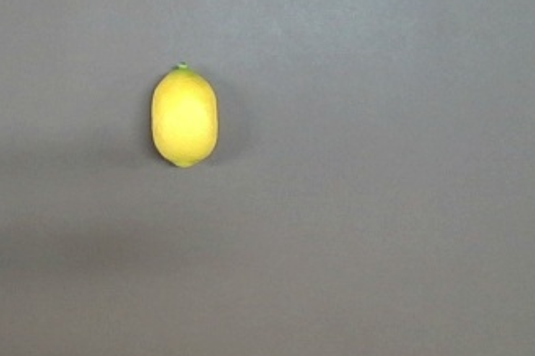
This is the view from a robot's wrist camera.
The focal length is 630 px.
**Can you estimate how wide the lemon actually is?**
roughly 5.8 centimetres

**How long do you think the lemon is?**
roughly 9.2 centimetres

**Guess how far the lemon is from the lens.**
roughly 54.7 centimetres

